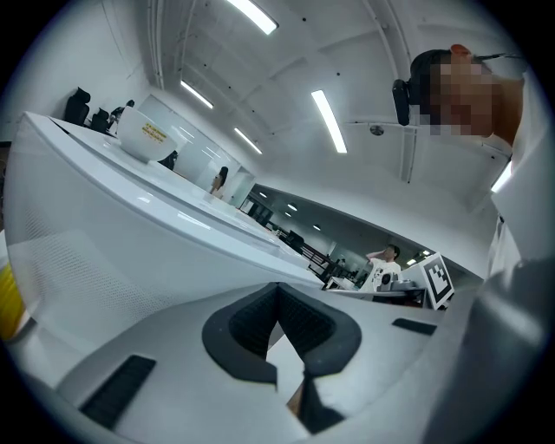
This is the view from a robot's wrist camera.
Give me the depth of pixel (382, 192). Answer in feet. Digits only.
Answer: 8.2
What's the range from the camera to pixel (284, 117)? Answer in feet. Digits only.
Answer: 10.3
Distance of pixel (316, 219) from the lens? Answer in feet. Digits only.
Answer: 15.3
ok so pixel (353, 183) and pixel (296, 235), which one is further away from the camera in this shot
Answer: pixel (353, 183)
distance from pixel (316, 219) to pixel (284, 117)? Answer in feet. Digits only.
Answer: 11.4
